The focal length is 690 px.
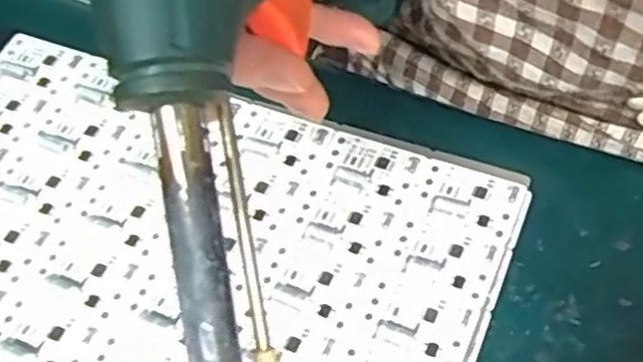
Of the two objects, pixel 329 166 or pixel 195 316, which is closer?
pixel 195 316

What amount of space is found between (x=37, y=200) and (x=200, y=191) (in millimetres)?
145

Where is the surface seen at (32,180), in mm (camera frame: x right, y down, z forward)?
(-112, 0, 300)

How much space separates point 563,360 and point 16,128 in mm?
240

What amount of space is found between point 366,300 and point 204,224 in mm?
89

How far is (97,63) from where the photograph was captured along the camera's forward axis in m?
0.327

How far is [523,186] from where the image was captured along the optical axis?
25.2 centimetres

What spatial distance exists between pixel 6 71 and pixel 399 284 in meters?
0.202

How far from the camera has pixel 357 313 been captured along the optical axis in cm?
24.2

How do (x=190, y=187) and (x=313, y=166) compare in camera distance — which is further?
(x=313, y=166)

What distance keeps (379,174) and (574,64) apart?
86mm

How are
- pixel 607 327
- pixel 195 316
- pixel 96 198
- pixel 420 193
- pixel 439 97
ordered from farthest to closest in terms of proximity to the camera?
pixel 439 97, pixel 96 198, pixel 420 193, pixel 607 327, pixel 195 316

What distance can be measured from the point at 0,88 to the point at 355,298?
0.188 metres

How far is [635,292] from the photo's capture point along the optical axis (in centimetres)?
23.2

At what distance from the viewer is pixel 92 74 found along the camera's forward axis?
32.5 centimetres

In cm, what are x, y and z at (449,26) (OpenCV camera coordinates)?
(4.8, -5.7, 25.3)

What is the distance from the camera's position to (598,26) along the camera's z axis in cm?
19.8

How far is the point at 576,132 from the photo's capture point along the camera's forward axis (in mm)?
291

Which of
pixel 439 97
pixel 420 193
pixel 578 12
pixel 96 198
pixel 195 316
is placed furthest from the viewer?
pixel 439 97

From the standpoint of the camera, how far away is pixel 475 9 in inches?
8.98

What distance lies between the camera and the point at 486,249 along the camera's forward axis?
24.3cm

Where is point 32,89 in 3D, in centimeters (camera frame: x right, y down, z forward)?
(-12.0, -3.9, 32.5)

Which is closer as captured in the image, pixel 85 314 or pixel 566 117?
pixel 85 314
